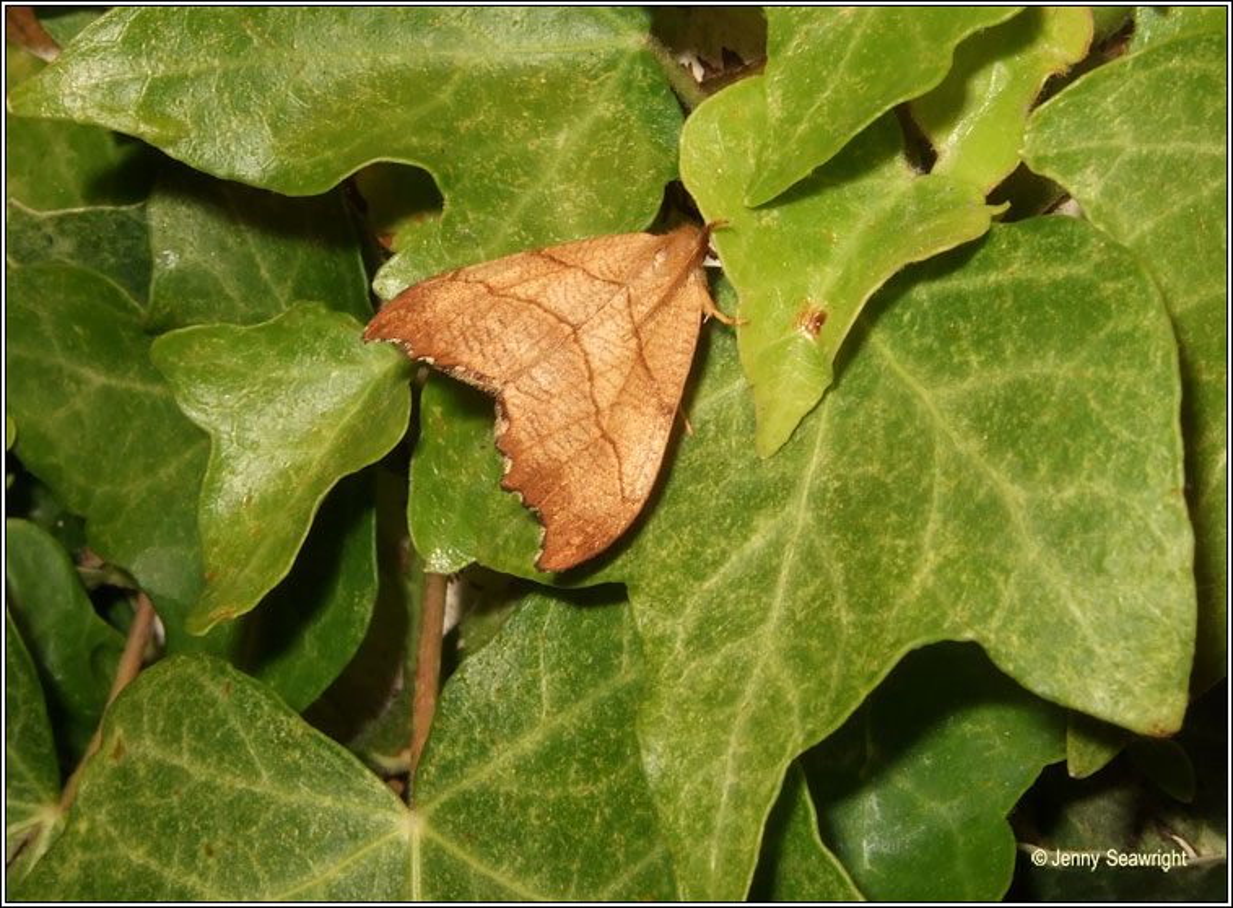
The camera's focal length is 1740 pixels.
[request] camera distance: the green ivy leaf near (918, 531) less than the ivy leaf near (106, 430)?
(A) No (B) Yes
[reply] B
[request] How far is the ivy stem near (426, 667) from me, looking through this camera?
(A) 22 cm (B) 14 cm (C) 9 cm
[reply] C
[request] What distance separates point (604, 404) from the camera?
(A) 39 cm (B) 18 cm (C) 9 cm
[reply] C
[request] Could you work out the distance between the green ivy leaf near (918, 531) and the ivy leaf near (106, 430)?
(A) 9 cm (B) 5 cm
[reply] B
